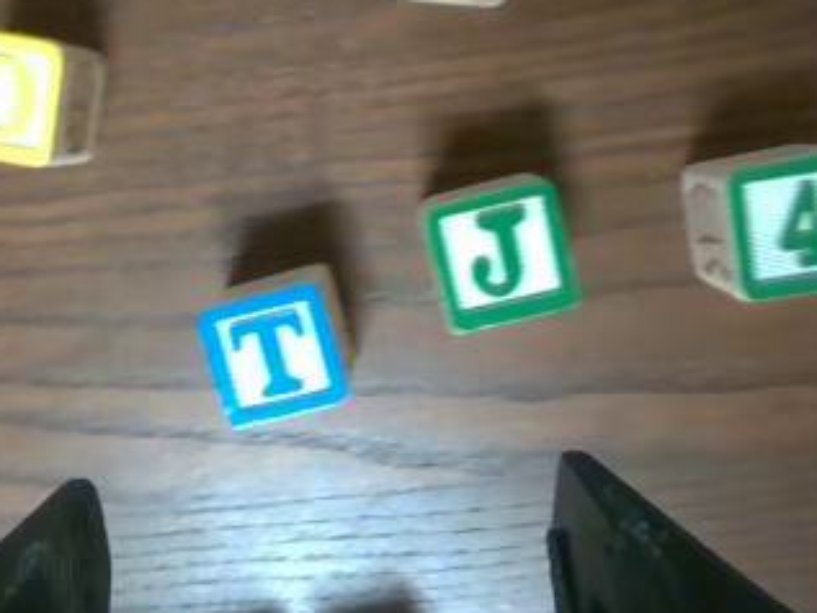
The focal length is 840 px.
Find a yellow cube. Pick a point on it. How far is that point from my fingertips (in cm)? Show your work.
Where the fingertips would meet: pixel (304, 542), depth ≈ 9.5 cm
Yellow cube: pixel (19, 83), depth ≈ 19.9 cm
Forward = object depth − fingertip depth = 19.9 − 9.5 = 10.4 cm
Right of the fingertips ≈ -6.8 cm
Down from the fingertips ≈ -7.1 cm
Total distance = √(forward² + right² + down²) = √(10.4² + (-6.8)² + (-7.1)²) = 14.3 cm
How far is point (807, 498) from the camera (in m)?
0.22
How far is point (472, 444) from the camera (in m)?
0.23
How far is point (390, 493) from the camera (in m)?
0.23
